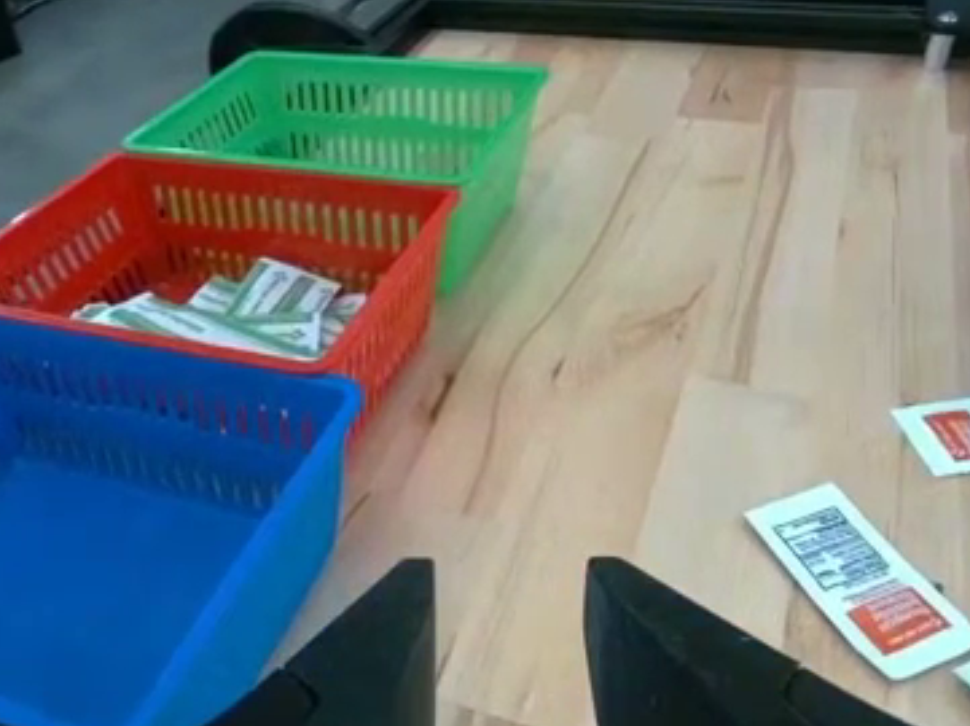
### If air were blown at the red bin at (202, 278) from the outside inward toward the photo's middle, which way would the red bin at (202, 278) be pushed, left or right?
right

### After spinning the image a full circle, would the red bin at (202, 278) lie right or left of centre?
left

